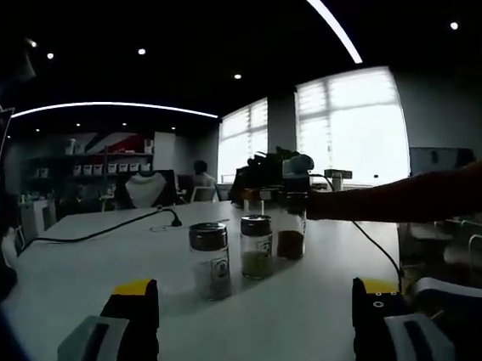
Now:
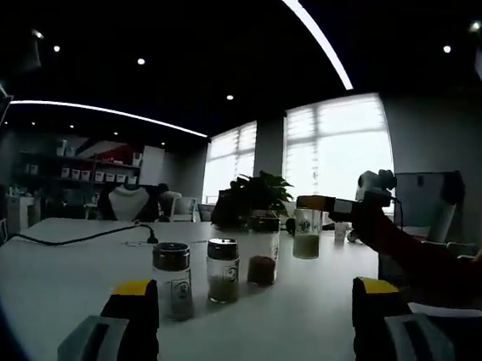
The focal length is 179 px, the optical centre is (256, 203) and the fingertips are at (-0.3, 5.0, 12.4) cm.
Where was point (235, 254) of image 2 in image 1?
[269, 229]
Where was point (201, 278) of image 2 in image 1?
[235, 255]
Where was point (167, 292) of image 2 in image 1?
[205, 272]
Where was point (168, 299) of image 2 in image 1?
[207, 279]
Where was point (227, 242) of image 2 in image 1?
[260, 218]
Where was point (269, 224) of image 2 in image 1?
[295, 199]
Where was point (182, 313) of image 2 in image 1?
[220, 292]
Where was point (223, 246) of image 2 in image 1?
[256, 223]
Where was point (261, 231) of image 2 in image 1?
[289, 206]
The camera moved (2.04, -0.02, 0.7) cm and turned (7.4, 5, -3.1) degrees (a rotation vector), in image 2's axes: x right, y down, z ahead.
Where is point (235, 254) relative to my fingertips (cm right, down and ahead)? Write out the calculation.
Same point in image 1: (269, 229)
Lens distortion: small
Corrected for the turn = (269, 229) rotated by (-7.4, -5, 3.1) degrees = (251, 253)
Parallax in x = 251 − 235 = 16 px
Pixels from centre = 251 − 256 = -5 px
Depth = (focal length × move right − pixels from centre × move ahead) ÷ parallax = (179 × 2.04 − (-5) × 0.7) ÷ 16 = (365.16 − (-3.5)) ÷ 16 = 368.66 ÷ 16 = 23.0 cm
Right of the camera ≈ -2.8 cm
Down from the camera ≈ 6.8 cm
Offset = (right, down, depth) − fingertips = (-2.8, 6.8, 23.0) − (-0.3, 5.0, 12.4) = (-2.5, 1.8, 10.6) cm
Between the fingers? no
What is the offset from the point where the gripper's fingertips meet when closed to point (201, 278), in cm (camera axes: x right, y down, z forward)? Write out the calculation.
Same point in image 1: (235, 255)
Lens distortion: too large to triangulate
Depth by eye ≈ 30.0 cm
Right of the camera ≈ -10.2 cm
Down from the camera ≈ 13.9 cm
Offset = (right, down, depth) − fingertips = (-10.2, 13.9, 30.0) − (-0.3, 5.0, 12.4) = (-9.9, 8.9, 17.6) cm
Between the fingers? no
